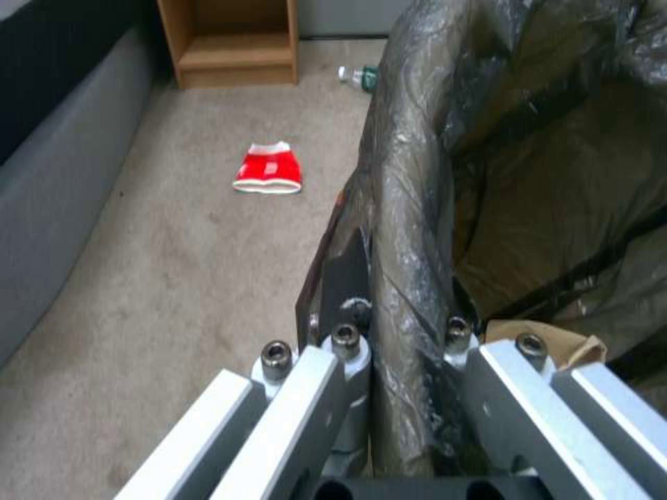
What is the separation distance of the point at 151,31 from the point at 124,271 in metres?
0.736

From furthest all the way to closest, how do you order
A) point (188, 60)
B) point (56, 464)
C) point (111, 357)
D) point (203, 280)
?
point (188, 60), point (203, 280), point (111, 357), point (56, 464)

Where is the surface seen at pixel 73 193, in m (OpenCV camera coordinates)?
(-0.540, -0.098, 0.708)

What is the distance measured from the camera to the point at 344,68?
45.47 inches

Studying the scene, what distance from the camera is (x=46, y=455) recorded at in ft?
1.661

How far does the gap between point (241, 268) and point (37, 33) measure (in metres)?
0.502

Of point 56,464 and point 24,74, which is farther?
point 24,74

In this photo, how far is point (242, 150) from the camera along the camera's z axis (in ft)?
3.098

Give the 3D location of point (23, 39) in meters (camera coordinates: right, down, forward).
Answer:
(-0.554, -0.291, 0.611)

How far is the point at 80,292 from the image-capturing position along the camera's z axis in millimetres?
676

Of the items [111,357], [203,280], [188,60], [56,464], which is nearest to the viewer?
[56,464]

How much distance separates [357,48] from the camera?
1318 millimetres

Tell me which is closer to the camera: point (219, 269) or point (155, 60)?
point (219, 269)

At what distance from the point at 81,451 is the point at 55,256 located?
31.5cm

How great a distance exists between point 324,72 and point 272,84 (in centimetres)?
18.7

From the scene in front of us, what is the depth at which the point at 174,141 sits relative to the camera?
976 millimetres

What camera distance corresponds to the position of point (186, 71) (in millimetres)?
1127

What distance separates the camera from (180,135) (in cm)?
99.0

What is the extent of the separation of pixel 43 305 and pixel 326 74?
0.939 m

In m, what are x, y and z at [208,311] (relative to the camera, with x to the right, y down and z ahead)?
(-0.234, 0.079, 0.646)

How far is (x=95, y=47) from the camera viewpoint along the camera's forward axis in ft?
2.638

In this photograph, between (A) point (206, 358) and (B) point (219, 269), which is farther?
(B) point (219, 269)

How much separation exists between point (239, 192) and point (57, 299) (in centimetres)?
39.9
